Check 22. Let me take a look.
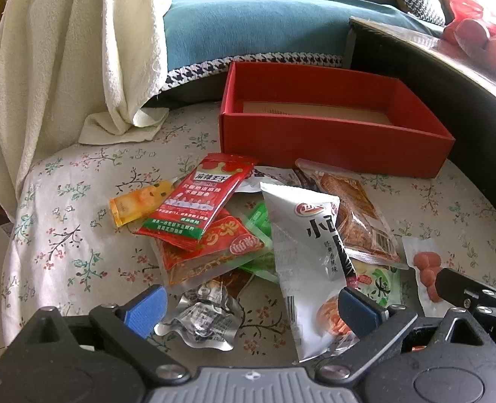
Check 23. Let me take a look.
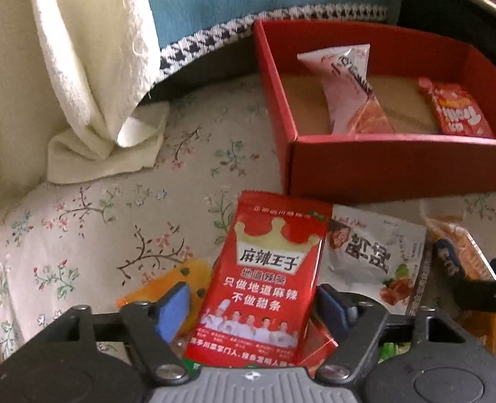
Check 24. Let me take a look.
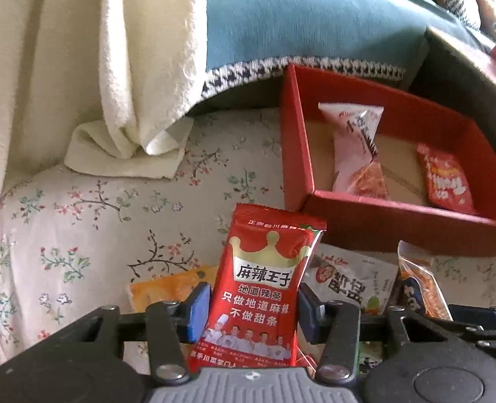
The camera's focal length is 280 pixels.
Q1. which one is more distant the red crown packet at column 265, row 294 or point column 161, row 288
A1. point column 161, row 288

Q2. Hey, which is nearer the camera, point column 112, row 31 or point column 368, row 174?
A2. point column 112, row 31

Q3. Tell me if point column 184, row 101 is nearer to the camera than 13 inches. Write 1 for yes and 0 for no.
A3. 1

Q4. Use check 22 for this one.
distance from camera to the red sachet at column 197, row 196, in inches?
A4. 9.8

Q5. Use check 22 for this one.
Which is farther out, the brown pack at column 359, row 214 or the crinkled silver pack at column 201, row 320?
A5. brown pack

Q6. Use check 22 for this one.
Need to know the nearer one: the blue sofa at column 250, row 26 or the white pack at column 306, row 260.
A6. white pack

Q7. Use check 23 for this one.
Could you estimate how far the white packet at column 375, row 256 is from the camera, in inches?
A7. 6.3

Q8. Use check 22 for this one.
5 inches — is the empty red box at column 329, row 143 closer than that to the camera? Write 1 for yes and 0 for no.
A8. 0

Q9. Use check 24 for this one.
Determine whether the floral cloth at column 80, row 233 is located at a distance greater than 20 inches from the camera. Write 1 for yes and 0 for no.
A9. 0

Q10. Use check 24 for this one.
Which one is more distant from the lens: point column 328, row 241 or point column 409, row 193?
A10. point column 409, row 193

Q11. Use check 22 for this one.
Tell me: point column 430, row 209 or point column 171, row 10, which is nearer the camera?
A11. point column 430, row 209

